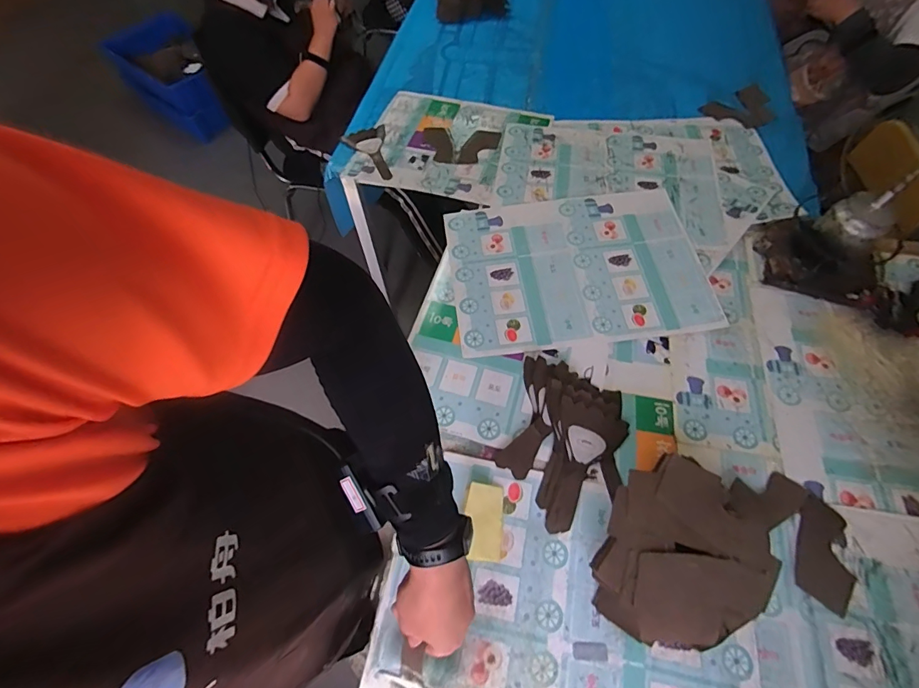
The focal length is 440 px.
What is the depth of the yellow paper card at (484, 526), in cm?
66.4
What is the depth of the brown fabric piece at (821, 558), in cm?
62.1
